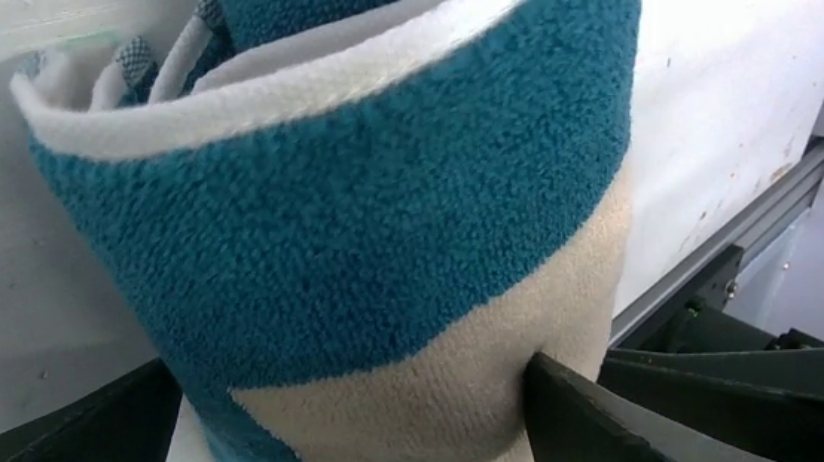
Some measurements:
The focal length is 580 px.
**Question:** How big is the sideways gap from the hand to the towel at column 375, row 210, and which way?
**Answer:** 7mm right.

